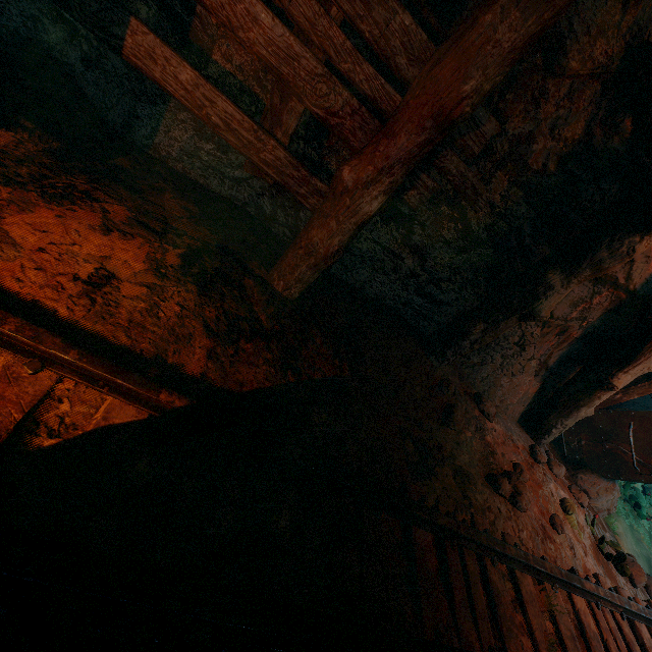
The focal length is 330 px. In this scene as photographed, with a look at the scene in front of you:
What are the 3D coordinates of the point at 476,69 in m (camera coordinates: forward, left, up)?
(1.75, -0.81, 1.38)

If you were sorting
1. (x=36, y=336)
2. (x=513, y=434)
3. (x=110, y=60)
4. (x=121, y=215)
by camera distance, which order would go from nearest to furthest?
(x=36, y=336), (x=121, y=215), (x=110, y=60), (x=513, y=434)

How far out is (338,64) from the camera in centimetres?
203

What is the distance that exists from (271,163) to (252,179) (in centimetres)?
105

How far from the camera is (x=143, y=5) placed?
2.41 m

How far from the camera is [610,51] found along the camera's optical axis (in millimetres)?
2217

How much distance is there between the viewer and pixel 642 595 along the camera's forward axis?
4.21 meters

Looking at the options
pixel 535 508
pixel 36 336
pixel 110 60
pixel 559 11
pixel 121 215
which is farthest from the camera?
pixel 535 508

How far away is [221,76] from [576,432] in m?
6.20

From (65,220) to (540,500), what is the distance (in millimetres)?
4864

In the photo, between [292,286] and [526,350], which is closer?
[292,286]

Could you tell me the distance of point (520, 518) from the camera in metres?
3.05

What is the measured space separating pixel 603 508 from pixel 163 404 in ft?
20.4

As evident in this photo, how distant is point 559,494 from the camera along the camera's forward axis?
3.84 metres

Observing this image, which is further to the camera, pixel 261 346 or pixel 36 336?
pixel 261 346

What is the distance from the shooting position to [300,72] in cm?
206

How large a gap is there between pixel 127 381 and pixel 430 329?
3226mm

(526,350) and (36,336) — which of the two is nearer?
(36,336)

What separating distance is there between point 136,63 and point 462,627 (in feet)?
13.3

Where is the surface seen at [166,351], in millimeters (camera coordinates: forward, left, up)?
(1820, 890, -145)

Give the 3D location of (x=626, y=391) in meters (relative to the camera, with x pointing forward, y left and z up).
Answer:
(4.23, -3.89, -0.85)

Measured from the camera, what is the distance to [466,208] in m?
3.02

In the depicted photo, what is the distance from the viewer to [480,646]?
6.56 feet
